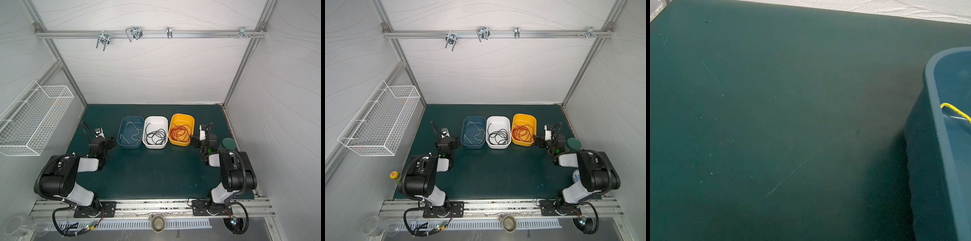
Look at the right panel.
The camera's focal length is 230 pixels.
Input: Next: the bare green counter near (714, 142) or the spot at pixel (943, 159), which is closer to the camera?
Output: The spot at pixel (943, 159).
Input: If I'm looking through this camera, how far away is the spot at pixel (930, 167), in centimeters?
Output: Roughly 17.6 cm.
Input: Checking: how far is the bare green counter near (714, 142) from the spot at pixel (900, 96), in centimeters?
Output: Roughly 20.3 cm.
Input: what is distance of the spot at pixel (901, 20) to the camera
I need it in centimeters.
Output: Roughly 39.3 cm.
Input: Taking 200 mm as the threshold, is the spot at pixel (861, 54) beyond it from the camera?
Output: Yes.
